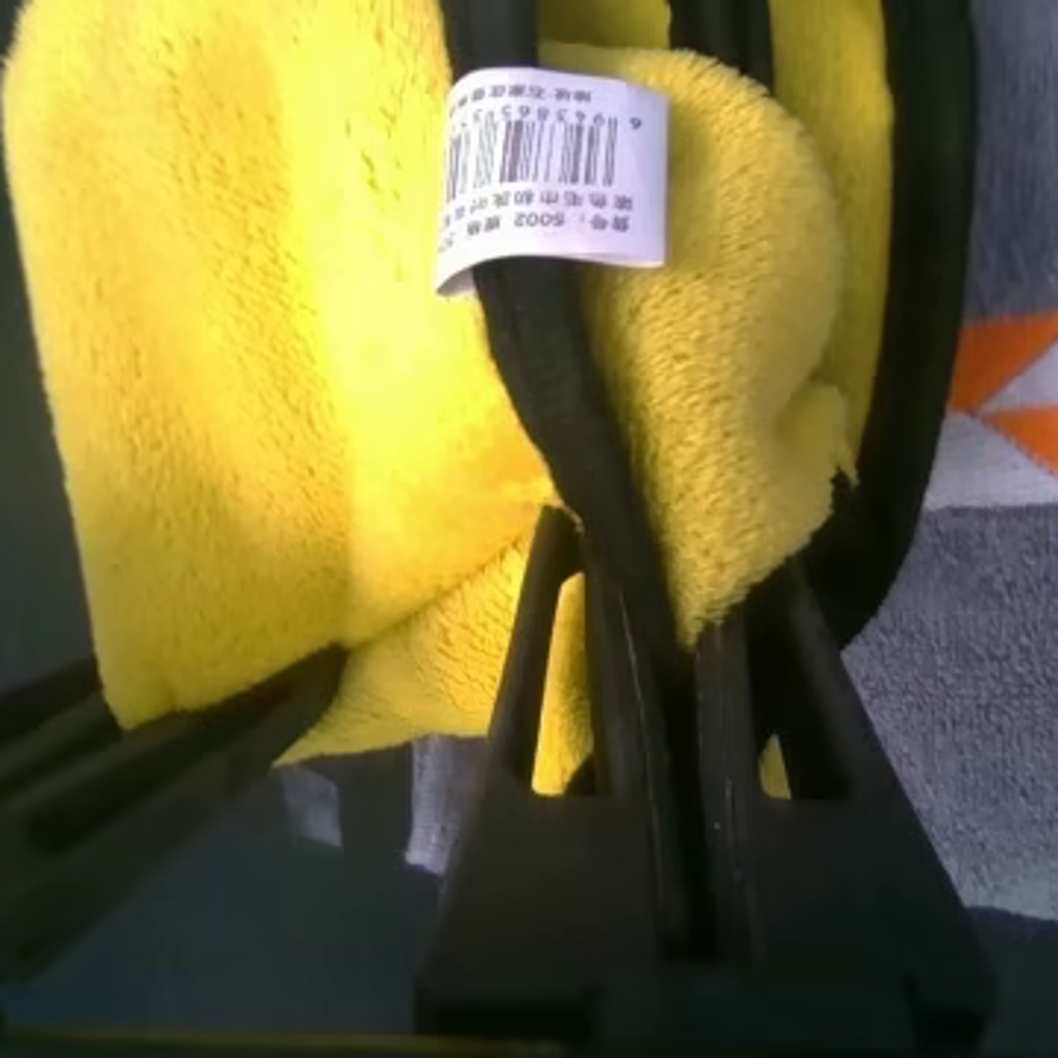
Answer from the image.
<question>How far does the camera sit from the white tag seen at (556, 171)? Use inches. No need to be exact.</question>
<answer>3 inches.</answer>
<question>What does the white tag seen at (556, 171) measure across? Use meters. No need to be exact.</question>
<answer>I'd estimate 0.02 meters.</answer>
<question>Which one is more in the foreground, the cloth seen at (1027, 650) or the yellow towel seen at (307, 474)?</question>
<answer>Closer: the yellow towel</answer>
